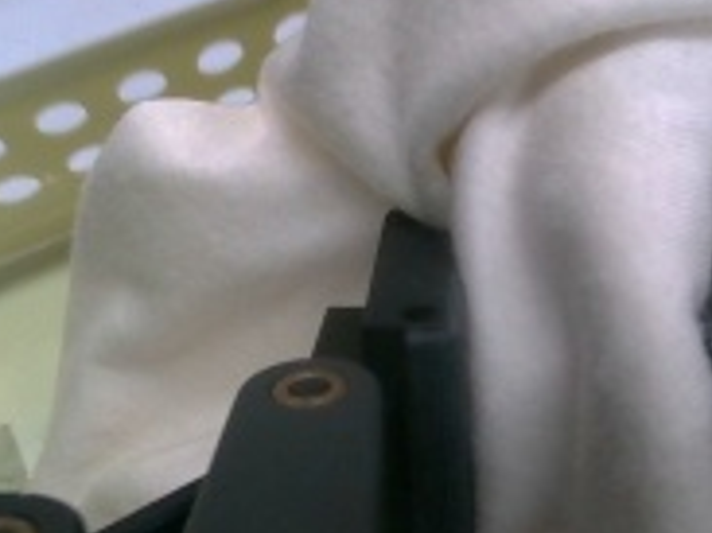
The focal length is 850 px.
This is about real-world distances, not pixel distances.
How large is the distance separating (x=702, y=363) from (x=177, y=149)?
7.4 centimetres

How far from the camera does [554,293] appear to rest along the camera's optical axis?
0.298 feet

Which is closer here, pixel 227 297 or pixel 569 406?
pixel 569 406

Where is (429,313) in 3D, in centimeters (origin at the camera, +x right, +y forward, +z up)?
(0.8, 8.9, -0.5)

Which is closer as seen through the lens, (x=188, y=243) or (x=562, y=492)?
(x=562, y=492)

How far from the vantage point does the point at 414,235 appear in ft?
0.348

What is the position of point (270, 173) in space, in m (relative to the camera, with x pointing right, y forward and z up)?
(-0.011, 0.117, 0.012)

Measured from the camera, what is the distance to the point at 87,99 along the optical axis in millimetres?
163

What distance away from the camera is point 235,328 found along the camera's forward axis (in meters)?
0.126

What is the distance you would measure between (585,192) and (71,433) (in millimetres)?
84

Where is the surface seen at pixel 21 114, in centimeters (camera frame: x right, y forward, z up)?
(-5.8, 16.2, 2.6)

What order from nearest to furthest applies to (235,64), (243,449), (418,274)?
1. (243,449)
2. (418,274)
3. (235,64)

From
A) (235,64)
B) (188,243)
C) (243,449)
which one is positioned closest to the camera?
(243,449)

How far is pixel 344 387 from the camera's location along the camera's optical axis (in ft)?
0.264

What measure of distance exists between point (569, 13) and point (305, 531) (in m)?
0.062

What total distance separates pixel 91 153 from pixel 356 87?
8.7cm

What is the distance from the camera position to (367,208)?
118mm

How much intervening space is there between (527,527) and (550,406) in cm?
1.4

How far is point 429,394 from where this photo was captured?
85 millimetres

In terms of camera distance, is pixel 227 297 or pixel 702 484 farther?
pixel 227 297

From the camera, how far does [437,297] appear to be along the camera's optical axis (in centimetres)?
9.1

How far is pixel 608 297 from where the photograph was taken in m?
0.084
